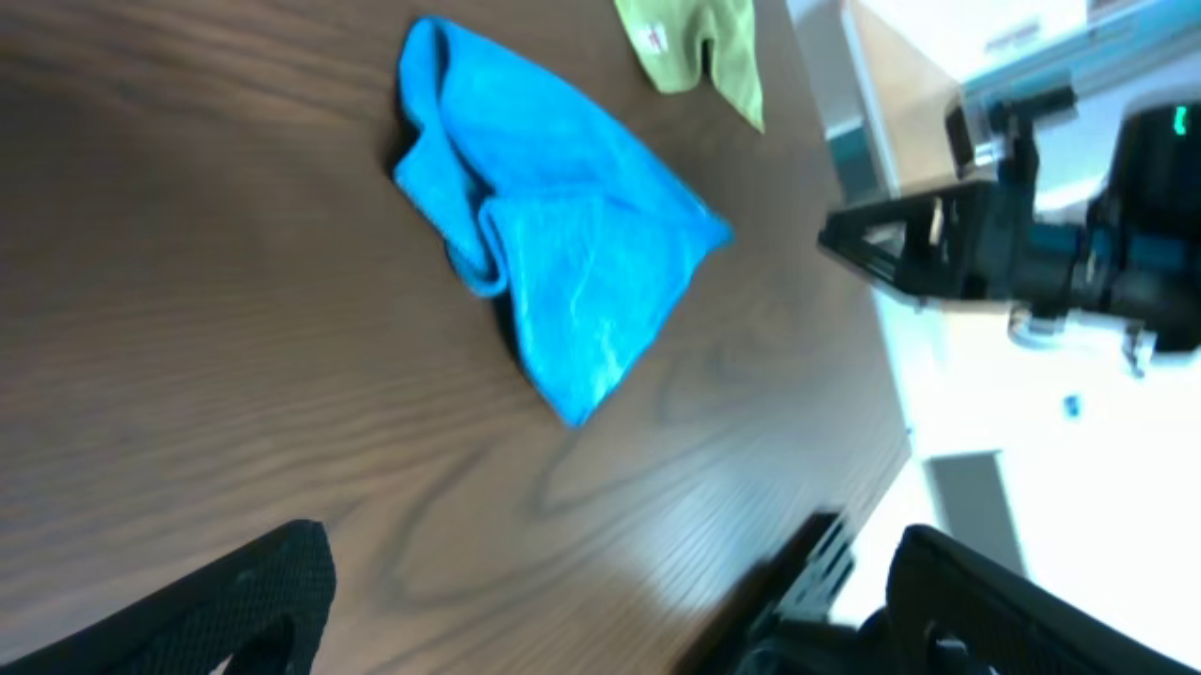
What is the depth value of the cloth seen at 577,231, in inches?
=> 15.1 inches.
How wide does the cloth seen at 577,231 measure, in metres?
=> About 0.238 metres across.
